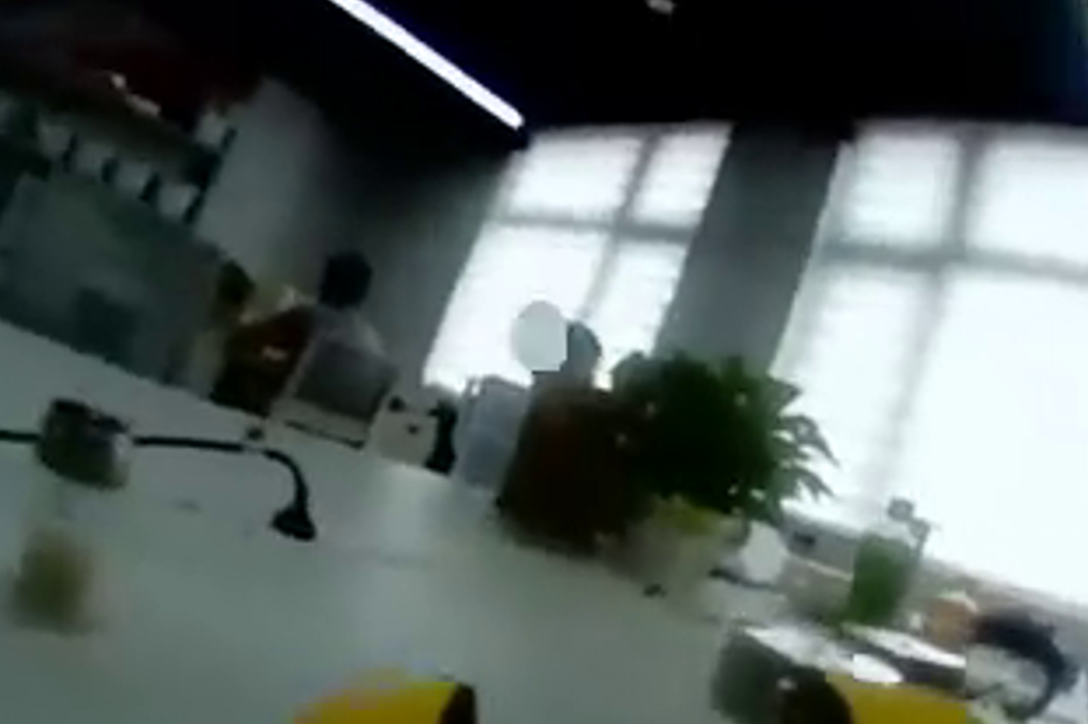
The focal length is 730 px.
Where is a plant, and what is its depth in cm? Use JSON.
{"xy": [718, 442], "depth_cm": 108.8}
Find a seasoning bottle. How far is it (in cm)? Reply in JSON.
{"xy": [82, 442], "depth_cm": 22.1}
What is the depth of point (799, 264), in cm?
310.8
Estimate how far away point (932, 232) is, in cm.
278.9
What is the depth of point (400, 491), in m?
0.996
